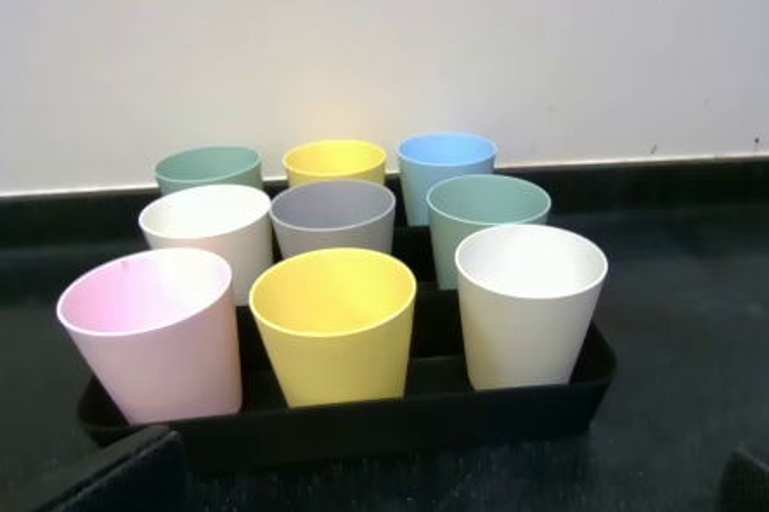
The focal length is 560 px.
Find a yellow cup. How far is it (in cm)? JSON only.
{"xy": [333, 298], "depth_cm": 30.1}
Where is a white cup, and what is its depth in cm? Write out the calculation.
Pixel: (532, 267)
Endpoints: (528, 225), (541, 384)
Apparent size = √((541 - 528)² + (384 - 225)²) = 160 px
Actual size ≈ 8.5 cm
Depth = focal length × actual size / apparent size = 560 × 8.5 / 160 = 29.8 cm
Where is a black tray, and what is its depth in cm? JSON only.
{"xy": [444, 414], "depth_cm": 26.9}
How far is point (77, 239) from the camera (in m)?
0.479
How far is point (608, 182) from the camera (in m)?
0.499
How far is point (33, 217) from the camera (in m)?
0.465
